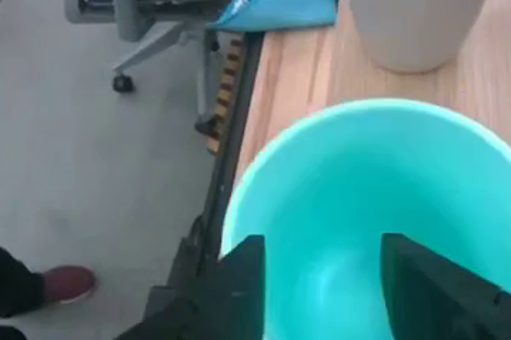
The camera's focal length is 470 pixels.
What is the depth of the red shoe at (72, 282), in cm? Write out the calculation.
True size ≈ 13.2 cm
Endpoints: (44, 285), (96, 281)
Size in pixels = √((96 - 44)² + (285 - 281)²) = 52 px
Depth = focal length × true size / size in pixels = 470 × 13.2 / 52 = 119.3 cm
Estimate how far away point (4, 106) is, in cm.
165.9
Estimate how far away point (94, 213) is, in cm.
139.3
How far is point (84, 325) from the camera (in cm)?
123.4
